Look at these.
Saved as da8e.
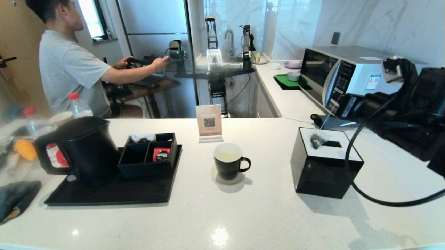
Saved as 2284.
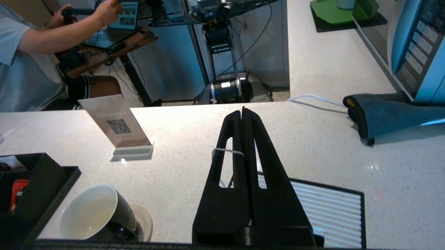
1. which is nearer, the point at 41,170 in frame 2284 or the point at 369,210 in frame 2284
Pretty sure it's the point at 369,210 in frame 2284.
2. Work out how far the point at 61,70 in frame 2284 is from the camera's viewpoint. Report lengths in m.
1.180 metres or so.
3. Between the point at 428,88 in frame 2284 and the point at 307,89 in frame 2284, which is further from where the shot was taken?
I think the point at 307,89 in frame 2284.
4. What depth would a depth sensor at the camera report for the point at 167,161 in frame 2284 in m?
Its depth is about 0.501 metres.
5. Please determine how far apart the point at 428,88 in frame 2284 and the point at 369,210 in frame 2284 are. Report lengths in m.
It comes to 0.252 metres.
